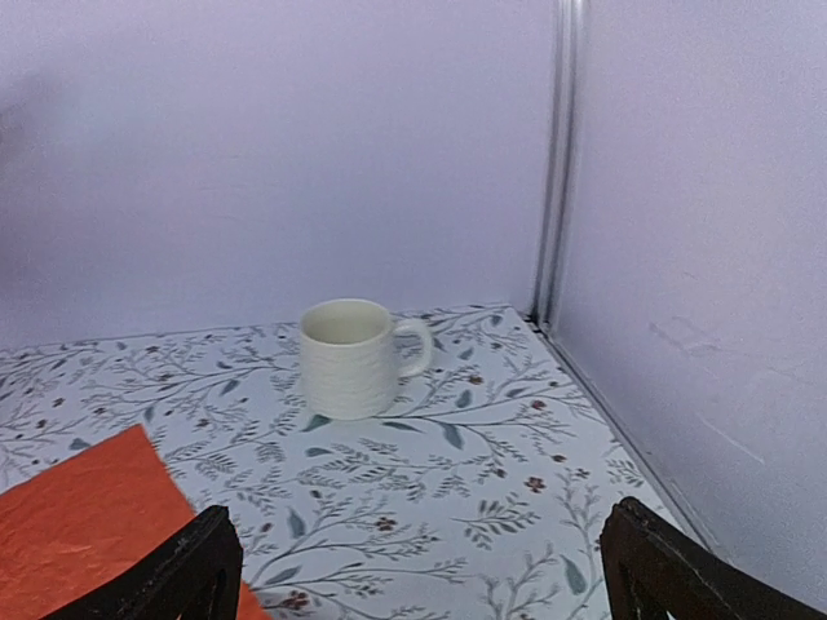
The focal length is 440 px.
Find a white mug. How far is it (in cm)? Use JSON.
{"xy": [352, 371], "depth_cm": 38.2}
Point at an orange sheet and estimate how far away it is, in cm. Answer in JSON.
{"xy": [84, 519], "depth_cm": 27.0}
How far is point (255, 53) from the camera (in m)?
0.412
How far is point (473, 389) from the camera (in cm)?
45.2
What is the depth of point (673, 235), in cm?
36.8
